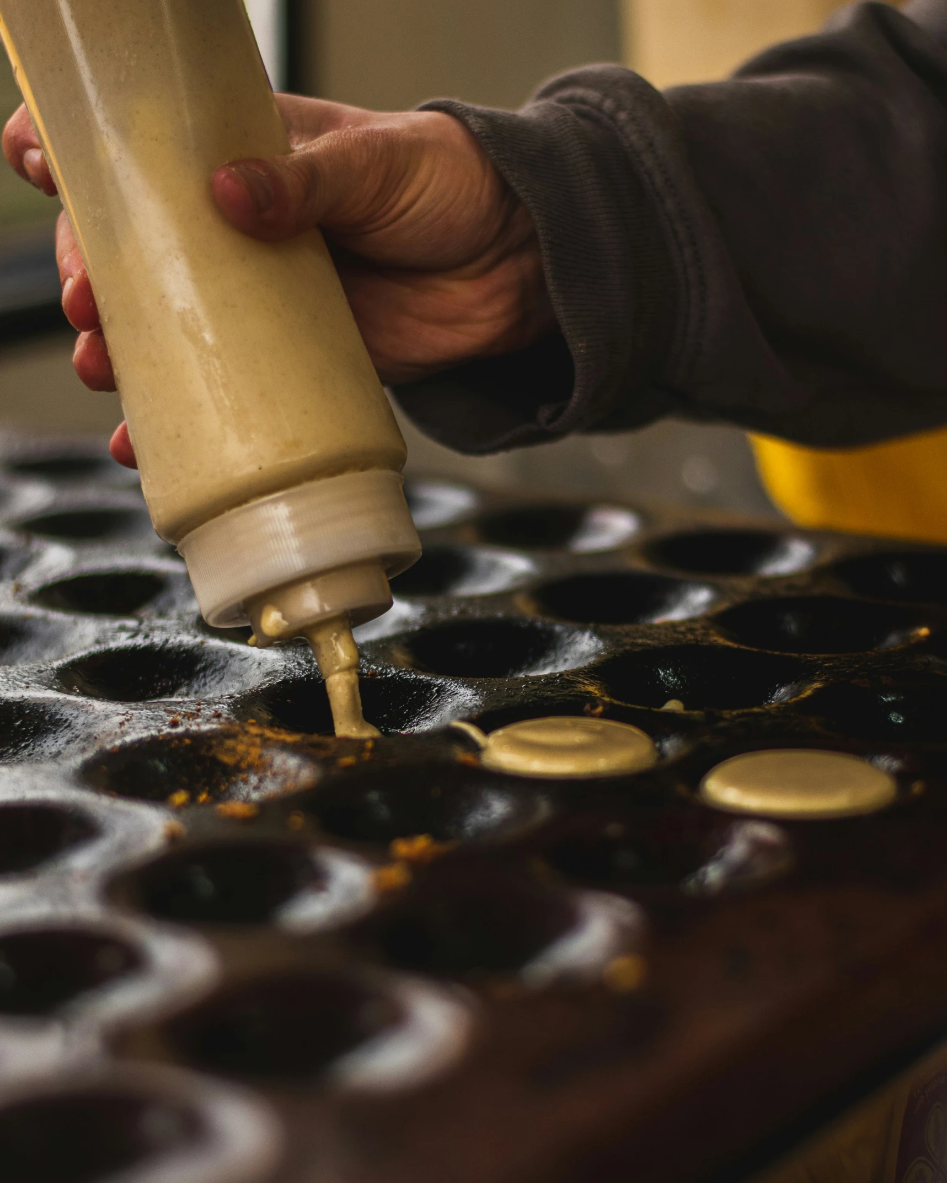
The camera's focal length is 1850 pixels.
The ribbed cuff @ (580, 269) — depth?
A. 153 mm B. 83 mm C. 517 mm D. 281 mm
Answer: C
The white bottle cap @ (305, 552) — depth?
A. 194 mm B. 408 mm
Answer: B
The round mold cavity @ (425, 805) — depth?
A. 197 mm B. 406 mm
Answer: B
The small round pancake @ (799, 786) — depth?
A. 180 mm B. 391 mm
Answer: B
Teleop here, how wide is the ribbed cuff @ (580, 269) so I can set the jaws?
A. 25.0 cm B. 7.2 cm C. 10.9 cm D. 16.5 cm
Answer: C
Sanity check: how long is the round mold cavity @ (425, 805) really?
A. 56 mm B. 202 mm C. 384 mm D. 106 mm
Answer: A
